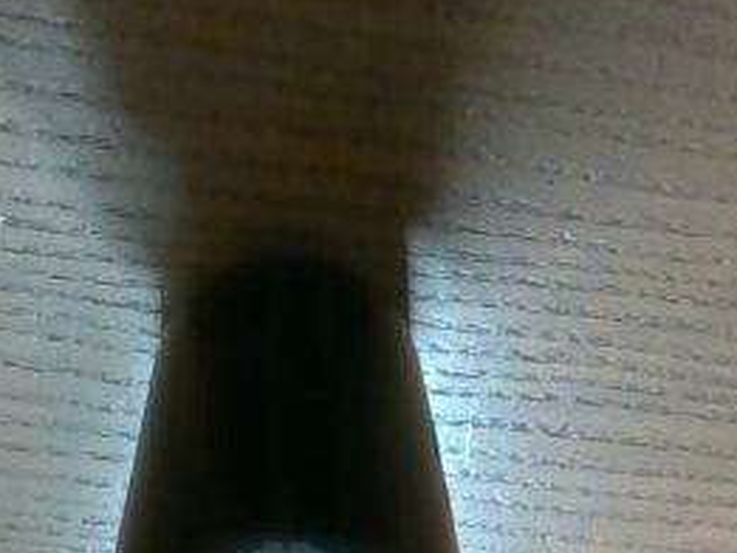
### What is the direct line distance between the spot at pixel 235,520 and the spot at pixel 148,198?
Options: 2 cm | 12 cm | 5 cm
5 cm

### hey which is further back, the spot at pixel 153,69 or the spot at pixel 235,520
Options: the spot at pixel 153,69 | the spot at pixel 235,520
the spot at pixel 153,69

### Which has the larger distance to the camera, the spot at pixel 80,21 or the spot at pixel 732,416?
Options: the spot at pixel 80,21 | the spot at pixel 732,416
the spot at pixel 732,416

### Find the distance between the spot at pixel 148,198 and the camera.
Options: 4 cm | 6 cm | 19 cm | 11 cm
11 cm

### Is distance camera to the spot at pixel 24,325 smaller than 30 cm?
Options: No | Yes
Yes

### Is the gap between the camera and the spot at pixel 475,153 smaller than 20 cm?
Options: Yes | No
Yes

